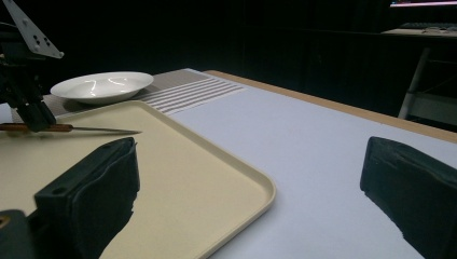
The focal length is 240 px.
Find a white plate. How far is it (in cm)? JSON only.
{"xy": [105, 89], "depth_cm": 57.4}
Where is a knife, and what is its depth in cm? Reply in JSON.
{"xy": [64, 128], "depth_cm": 36.3}
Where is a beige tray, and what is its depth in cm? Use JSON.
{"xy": [205, 193], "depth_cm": 25.3}
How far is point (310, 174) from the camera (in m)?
0.29
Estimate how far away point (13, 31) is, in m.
0.31
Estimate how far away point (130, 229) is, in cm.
21.2
